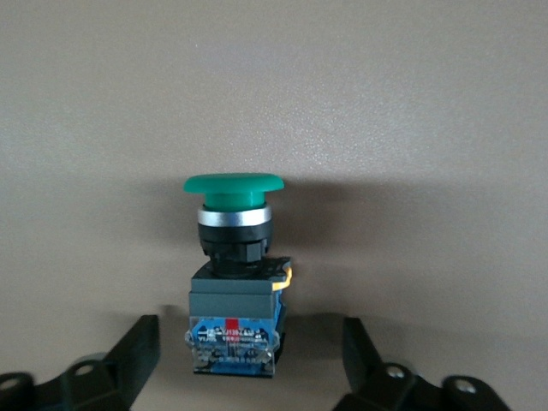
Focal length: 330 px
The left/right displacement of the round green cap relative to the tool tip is 0.006 m left.
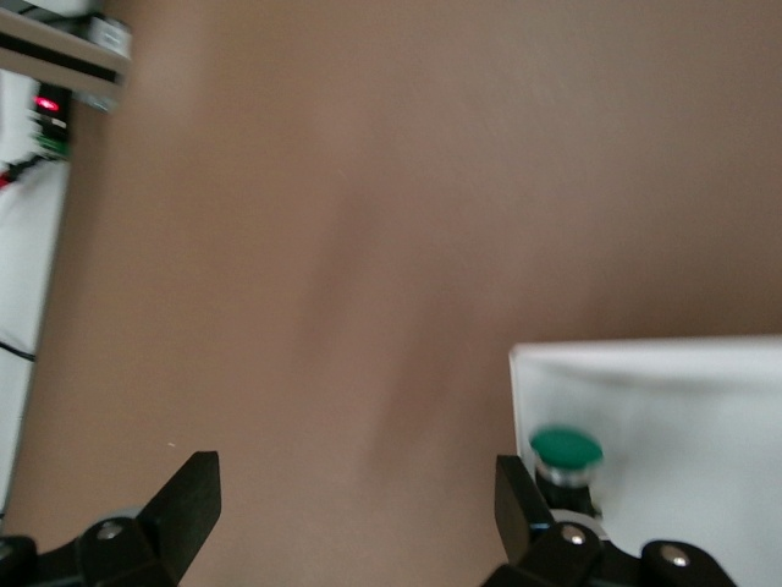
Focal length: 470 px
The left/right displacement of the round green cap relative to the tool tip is 0.117 m right.
